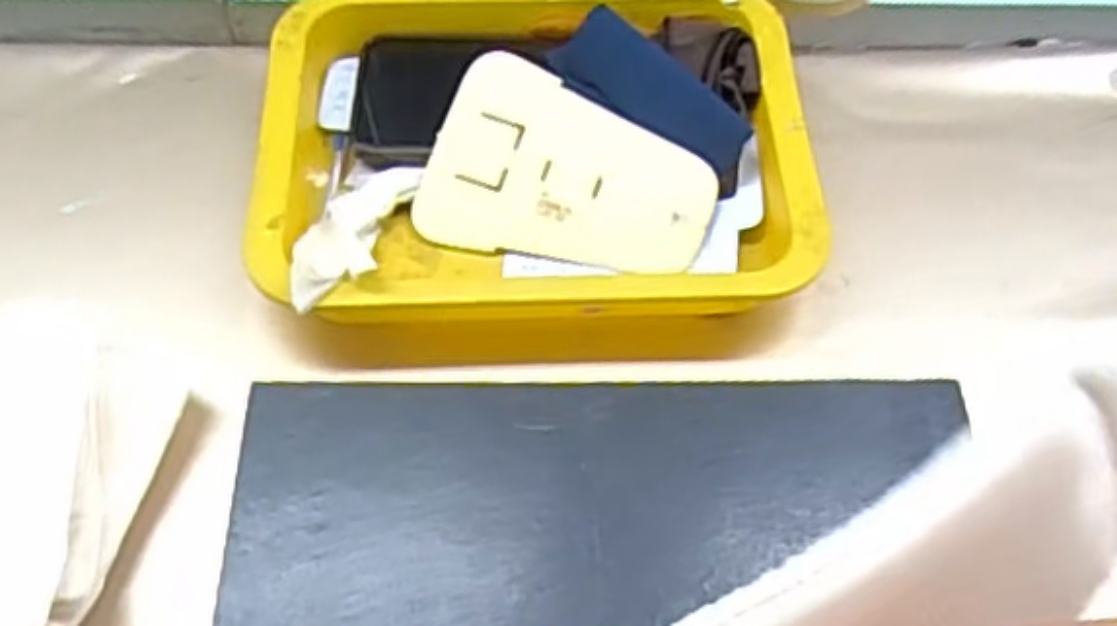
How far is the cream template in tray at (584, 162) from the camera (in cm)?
53.7
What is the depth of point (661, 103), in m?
0.545
